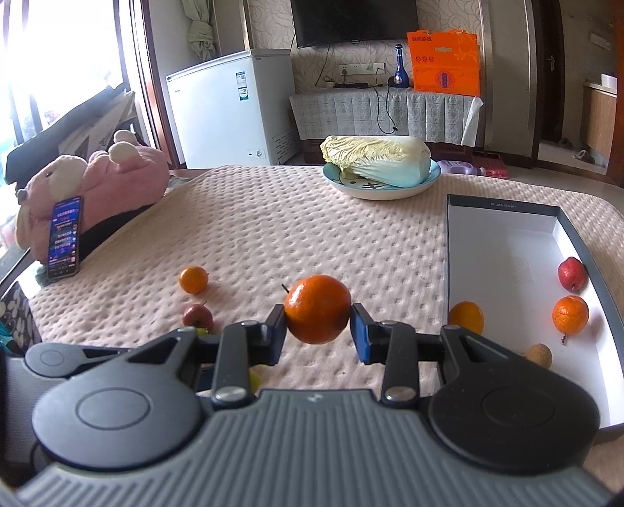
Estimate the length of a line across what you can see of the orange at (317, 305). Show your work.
Physical size ≈ 3.3 cm
Edge pixels: (317, 274), (317, 344)
Size in pixels = 344 − 274 = 70 px
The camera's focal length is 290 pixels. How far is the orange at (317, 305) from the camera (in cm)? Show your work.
Depth = focal length × physical size / size in pixels = 290 × 3.3 / 70 = 13.7 cm
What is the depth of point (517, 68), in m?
1.344
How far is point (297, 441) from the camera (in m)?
0.043
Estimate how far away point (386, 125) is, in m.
1.644
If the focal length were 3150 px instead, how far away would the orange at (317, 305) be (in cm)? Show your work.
Depth = focal length × physical size / size in pixels = 3150 × 3.3 / 70 = 148.5 cm
